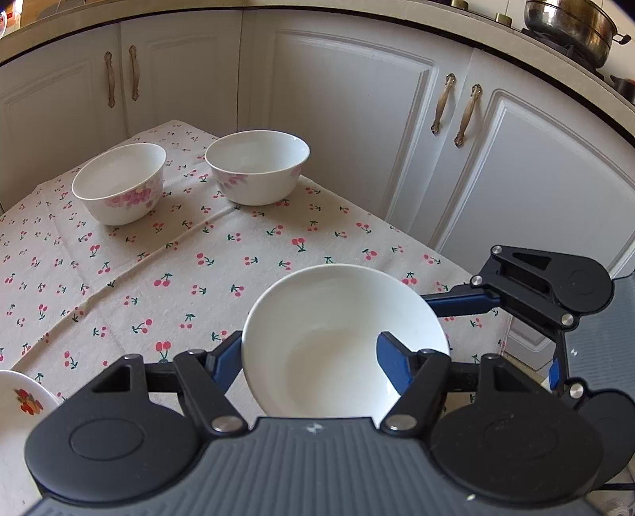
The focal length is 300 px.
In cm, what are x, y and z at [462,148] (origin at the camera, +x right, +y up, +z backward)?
(30.6, 24.7, -52.3)

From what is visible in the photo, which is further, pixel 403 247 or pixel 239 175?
pixel 403 247

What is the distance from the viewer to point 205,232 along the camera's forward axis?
0.271 meters

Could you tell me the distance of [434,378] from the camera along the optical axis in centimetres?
8.0

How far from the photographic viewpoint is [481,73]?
40.3 cm

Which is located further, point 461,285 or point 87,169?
point 87,169

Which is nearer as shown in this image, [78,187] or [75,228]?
[78,187]

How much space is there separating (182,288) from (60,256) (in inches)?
6.35

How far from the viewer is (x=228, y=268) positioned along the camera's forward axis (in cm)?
24.8

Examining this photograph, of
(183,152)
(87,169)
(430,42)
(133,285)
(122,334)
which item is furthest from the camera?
(430,42)

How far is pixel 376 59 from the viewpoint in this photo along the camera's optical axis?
20.42 inches

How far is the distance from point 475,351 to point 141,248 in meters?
0.316

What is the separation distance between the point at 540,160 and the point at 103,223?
0.697 meters

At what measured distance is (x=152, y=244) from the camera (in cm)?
25.3

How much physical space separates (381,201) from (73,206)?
0.675m

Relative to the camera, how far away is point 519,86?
1.214ft

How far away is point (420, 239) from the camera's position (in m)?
0.718

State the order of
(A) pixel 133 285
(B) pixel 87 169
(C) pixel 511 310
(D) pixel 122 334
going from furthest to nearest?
(B) pixel 87 169
(A) pixel 133 285
(D) pixel 122 334
(C) pixel 511 310

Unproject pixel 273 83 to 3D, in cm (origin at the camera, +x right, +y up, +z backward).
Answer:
(-11.6, 51.7, -71.2)

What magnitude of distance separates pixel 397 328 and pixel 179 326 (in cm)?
15.5

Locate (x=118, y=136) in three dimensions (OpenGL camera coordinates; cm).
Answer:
(-48.6, 32.4, -56.2)

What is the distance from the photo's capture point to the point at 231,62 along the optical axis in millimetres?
696

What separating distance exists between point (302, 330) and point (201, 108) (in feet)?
2.663
